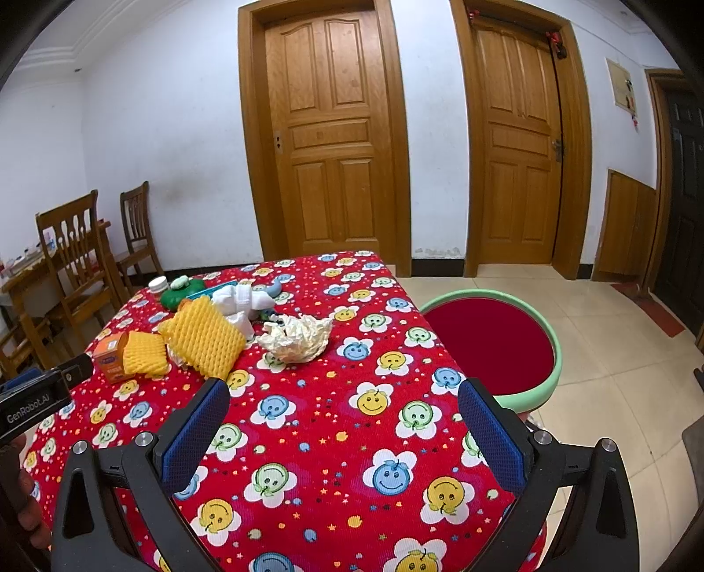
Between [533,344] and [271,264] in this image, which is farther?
[271,264]

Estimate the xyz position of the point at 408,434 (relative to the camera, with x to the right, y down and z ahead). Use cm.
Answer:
(4.8, 10.3, 18.9)

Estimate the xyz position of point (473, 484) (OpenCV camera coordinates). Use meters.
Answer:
(0.087, 0.126, 0.140)

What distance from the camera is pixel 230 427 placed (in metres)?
0.20

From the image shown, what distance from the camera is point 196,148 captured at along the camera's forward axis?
1.44 meters

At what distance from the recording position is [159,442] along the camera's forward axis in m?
0.06

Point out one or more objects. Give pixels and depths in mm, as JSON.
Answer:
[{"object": "crumpled paper", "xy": [296, 338], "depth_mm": 262}]

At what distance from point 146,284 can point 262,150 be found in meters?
1.60

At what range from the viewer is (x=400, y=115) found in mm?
1229

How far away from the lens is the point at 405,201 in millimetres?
1483

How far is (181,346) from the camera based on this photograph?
0.22 metres

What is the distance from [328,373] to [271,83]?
1.96 m

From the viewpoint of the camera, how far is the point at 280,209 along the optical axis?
1808mm

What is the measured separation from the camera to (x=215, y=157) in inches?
57.87

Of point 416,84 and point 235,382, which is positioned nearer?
point 235,382

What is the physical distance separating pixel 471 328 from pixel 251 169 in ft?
5.22

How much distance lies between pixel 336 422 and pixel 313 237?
1790 millimetres

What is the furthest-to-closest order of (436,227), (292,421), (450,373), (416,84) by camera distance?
(436,227) → (416,84) → (450,373) → (292,421)
